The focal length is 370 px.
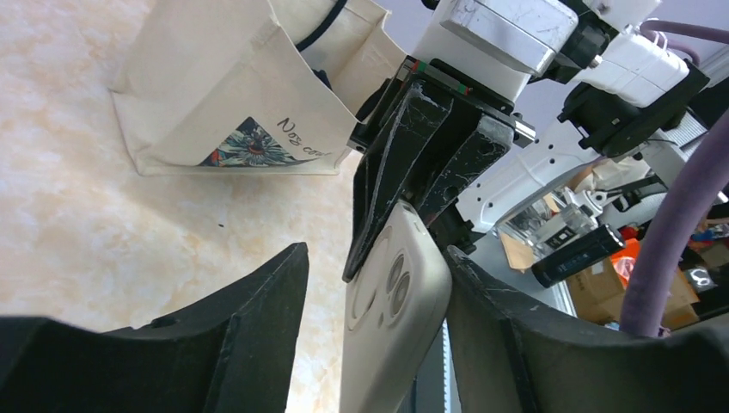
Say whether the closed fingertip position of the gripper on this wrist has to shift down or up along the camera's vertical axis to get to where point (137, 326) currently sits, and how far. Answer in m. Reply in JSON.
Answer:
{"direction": "down", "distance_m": 0.097}

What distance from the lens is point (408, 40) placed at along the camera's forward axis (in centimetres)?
74.1

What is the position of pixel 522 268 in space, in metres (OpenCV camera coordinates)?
(0.376, 0.152, 0.918)

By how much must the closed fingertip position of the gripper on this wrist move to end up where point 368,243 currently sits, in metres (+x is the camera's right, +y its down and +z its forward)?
(-0.001, 0.002, 0.070)

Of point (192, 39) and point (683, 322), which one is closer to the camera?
point (192, 39)

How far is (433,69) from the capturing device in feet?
0.612

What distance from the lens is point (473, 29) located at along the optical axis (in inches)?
5.43

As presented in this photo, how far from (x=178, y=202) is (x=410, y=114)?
0.380 m

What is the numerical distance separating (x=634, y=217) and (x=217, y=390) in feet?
17.378

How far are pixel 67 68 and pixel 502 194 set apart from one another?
1.995 ft

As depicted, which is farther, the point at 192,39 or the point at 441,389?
the point at 441,389

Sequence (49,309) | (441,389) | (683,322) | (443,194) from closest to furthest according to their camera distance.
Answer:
(443,194) < (49,309) < (441,389) < (683,322)

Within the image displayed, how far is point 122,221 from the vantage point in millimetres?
405

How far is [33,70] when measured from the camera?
445 mm

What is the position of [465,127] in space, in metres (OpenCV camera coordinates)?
(0.050, -0.042, 0.196)

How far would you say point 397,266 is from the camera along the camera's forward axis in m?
0.150

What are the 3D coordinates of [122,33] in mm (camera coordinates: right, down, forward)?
(-383, -267, 568)

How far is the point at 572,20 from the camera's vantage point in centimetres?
13.3

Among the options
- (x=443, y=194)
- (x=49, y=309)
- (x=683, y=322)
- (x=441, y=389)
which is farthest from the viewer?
(x=683, y=322)

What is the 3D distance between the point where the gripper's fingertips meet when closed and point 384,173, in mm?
69

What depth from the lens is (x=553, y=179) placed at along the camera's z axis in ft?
1.661

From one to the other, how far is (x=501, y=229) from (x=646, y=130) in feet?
1.871

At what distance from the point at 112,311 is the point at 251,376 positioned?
0.352 metres

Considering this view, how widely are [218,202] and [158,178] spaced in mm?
77

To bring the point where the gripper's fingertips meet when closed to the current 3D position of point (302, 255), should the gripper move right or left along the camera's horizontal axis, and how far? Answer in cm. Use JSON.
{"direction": "left", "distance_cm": 2.5}

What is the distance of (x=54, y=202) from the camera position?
0.374m
